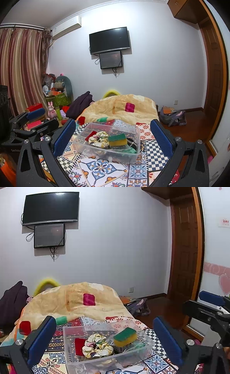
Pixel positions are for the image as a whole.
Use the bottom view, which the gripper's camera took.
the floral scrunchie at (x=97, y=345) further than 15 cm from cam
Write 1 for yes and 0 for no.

1

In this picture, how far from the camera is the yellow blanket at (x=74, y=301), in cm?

74.3 cm

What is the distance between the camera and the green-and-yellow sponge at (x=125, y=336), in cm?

29.8 cm

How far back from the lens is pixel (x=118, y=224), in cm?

163.3 cm

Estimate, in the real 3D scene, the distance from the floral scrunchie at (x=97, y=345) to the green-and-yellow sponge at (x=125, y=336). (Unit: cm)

8.5 cm

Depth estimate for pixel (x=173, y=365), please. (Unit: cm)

28.5 cm

